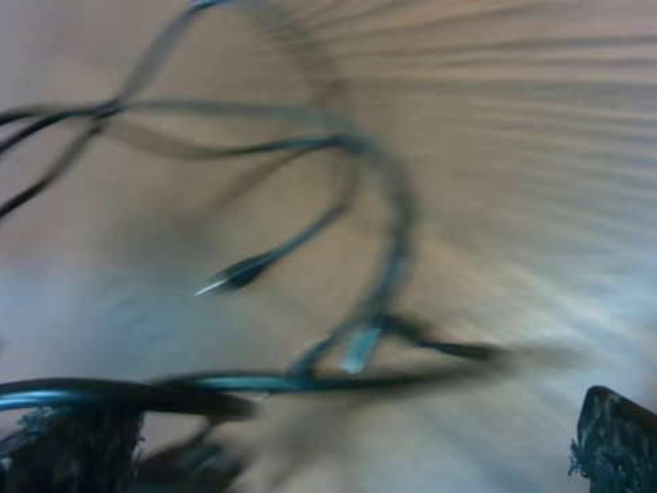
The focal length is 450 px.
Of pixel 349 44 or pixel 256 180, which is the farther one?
pixel 256 180

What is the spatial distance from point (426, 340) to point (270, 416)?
0.110m

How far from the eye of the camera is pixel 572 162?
0.590ft

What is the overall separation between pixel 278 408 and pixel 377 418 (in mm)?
68

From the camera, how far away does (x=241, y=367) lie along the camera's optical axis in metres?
0.285

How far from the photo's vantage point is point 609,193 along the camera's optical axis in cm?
16.8

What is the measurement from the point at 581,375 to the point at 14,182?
2.532 feet

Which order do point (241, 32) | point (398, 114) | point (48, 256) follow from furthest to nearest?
point (48, 256), point (241, 32), point (398, 114)

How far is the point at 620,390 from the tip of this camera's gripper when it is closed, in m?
0.116

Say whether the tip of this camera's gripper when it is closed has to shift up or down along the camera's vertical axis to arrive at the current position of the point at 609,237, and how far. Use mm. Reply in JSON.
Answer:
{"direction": "up", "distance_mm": 38}

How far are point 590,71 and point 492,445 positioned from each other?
165mm

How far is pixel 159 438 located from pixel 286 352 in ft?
0.447

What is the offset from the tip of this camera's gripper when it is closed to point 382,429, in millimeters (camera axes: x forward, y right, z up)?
(118, 18, -54)

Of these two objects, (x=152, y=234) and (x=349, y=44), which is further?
(x=152, y=234)

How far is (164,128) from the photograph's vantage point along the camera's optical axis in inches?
16.48

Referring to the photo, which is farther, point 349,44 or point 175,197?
point 175,197

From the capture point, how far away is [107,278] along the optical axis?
0.426 m

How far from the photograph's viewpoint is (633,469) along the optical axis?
74mm

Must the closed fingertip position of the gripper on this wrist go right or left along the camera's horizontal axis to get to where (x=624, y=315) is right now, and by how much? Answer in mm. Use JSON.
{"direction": "right", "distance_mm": 103}

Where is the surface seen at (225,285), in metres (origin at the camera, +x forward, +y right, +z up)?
(0.313, -0.070, -0.027)

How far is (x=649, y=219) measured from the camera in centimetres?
15.7

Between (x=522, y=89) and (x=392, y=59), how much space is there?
8.6cm

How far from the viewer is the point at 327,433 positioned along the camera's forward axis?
0.764 feet

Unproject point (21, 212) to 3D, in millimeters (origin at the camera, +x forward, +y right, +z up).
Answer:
(631, -413, 45)

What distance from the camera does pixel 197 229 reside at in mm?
349

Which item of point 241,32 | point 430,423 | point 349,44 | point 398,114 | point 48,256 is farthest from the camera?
point 48,256

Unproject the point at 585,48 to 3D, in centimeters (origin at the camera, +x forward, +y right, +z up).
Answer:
(18.6, 11.4, 8.8)
